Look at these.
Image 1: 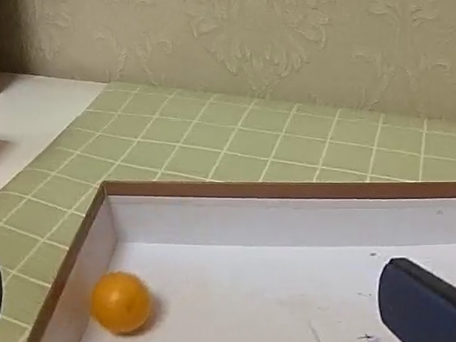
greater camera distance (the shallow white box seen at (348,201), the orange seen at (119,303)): the shallow white box
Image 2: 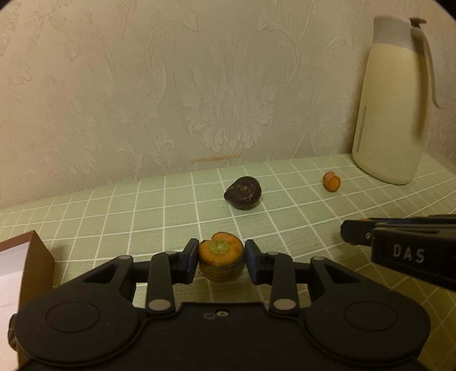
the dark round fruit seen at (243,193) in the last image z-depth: 23 centimetres
